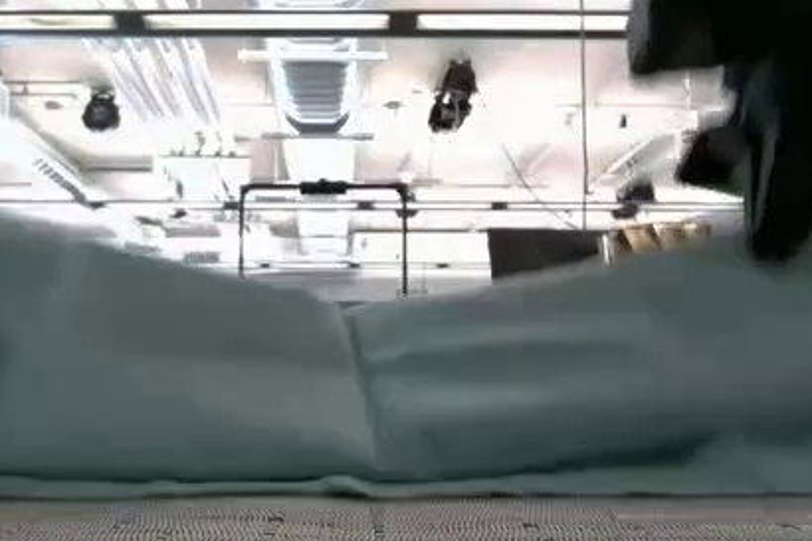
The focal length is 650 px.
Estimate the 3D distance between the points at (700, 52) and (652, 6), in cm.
3.4
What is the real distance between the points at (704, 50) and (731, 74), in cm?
2.8
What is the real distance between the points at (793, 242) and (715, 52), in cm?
10.0
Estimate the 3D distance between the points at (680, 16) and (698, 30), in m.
0.012
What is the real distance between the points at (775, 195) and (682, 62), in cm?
8.4
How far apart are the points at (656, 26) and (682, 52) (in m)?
0.026
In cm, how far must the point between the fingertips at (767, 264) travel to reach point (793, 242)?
1.2
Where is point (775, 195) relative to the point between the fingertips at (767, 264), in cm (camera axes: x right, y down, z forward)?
0.0, -2.8, -0.5
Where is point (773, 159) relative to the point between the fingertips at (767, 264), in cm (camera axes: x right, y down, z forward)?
-0.1, -4.3, -0.5
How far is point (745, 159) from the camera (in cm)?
29.8
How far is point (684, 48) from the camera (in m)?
0.300
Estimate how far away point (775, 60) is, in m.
0.296
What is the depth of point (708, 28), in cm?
28.7
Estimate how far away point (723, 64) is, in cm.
31.0
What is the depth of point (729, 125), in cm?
29.8
